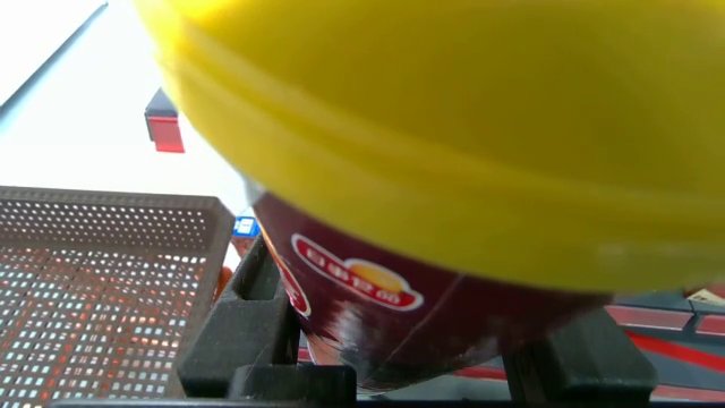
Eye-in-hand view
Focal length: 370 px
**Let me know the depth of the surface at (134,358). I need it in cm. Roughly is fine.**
About 38 centimeters

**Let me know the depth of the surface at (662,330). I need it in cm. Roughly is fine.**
About 69 centimeters

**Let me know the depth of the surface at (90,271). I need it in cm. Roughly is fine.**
About 42 centimeters

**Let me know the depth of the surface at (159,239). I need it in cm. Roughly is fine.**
About 41 centimeters

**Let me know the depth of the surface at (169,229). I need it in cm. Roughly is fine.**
About 40 centimeters

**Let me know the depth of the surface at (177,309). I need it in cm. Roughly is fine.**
About 40 centimeters

